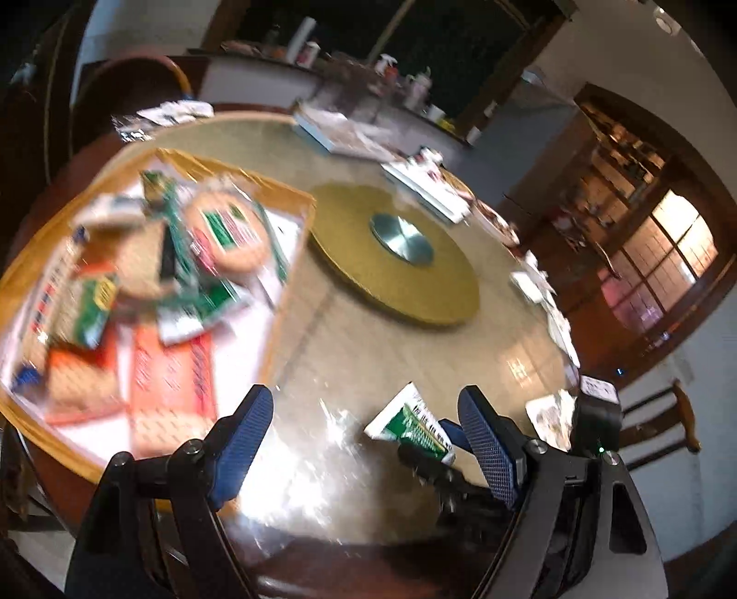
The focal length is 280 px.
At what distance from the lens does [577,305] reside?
1.346 m

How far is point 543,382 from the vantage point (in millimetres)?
449

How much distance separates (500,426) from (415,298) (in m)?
0.295

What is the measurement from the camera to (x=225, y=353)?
18.6 centimetres

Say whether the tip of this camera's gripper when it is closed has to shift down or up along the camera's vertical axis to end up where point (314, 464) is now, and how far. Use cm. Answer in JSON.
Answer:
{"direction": "down", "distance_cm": 8.9}

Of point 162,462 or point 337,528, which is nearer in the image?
point 162,462

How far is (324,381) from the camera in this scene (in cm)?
25.7

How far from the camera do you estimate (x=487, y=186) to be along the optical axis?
161.4 cm

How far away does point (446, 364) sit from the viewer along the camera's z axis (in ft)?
1.153

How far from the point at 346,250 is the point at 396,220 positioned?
162 millimetres

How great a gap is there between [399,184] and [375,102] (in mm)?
1089

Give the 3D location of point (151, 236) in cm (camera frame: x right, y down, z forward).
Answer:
(-15.5, -5.4, 15.7)

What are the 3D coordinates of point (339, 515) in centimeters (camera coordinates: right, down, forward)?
(-2.1, 16.2, 18.3)

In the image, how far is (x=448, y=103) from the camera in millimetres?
1482

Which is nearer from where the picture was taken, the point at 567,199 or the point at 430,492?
the point at 430,492

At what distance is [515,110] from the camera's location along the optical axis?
4.464ft

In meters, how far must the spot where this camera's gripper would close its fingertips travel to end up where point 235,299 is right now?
0.103

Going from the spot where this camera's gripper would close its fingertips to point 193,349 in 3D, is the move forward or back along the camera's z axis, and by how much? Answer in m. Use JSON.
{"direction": "forward", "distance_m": 0.026}

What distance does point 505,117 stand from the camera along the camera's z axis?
4.740 ft

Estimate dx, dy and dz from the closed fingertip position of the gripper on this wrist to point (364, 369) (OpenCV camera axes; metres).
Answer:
(-0.001, 0.025, 0.157)

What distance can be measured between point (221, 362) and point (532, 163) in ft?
5.985

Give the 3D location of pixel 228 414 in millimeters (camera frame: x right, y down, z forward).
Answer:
(-88, 66, 160)

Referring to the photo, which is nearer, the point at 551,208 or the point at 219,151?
the point at 219,151

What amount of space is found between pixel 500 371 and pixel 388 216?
317 mm

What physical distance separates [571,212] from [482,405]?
250.1 cm

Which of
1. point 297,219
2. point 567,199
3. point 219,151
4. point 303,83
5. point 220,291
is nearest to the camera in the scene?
point 220,291

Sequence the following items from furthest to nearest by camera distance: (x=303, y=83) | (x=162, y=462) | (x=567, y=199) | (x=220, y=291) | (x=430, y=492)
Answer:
1. (x=567, y=199)
2. (x=303, y=83)
3. (x=430, y=492)
4. (x=220, y=291)
5. (x=162, y=462)
